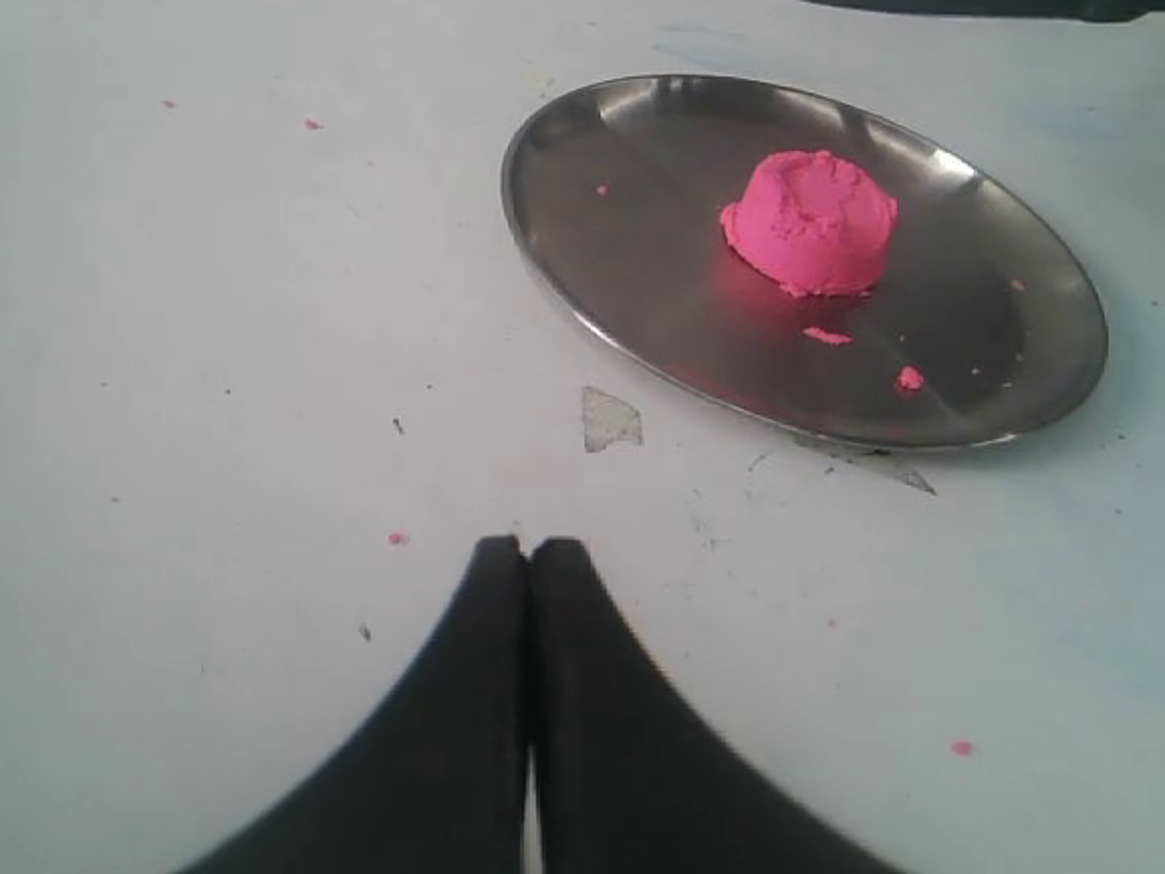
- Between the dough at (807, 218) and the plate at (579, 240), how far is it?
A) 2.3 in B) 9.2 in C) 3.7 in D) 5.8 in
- C
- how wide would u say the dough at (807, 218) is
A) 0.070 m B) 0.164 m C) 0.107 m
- A
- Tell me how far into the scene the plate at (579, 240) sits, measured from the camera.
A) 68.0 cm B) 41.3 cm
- B
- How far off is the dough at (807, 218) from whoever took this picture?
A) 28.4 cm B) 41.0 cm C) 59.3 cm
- B
